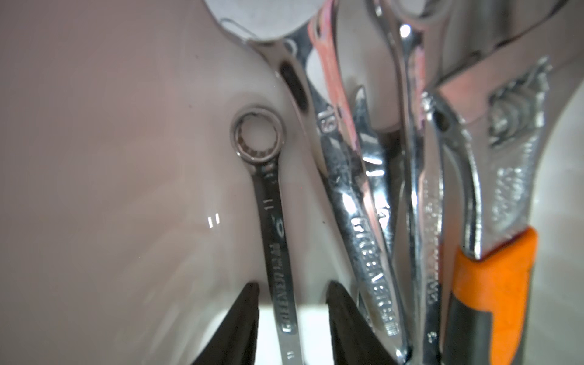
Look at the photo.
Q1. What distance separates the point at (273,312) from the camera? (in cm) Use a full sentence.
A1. The range from the camera to the point at (273,312) is 9.7 centimeters.

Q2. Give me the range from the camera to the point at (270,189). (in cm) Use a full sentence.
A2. The point at (270,189) appears at a camera distance of 7.9 centimeters.

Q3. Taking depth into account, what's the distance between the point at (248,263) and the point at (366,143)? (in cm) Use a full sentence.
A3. Measured in 3D, the distance from the point at (248,263) to the point at (366,143) is 7.0 centimeters.

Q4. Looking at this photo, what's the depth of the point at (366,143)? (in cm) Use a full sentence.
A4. The distance between the lens and the point at (366,143) is 6.9 centimeters.

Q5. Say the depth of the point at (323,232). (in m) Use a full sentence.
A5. The point at (323,232) has a depth from the camera of 0.088 meters.

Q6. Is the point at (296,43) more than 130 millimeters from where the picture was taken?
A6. nope

